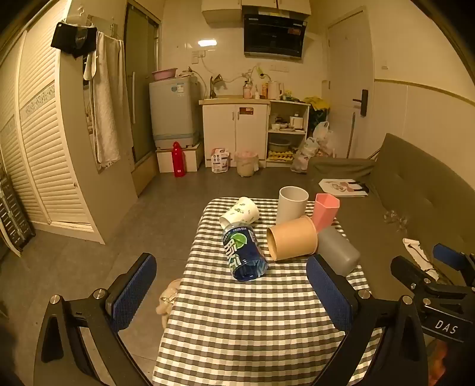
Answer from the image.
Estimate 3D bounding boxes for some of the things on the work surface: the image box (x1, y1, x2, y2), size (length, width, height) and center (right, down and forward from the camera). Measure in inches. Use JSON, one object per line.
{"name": "blue plastic bottle", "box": [222, 222, 268, 281], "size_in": [3.7, 2.6, 2.7], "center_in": [0.4, 4.7, 13.5]}
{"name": "brown paper cup", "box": [267, 216, 318, 261], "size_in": [3.6, 2.8, 3.3], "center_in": [4.5, 4.0, 14.3]}

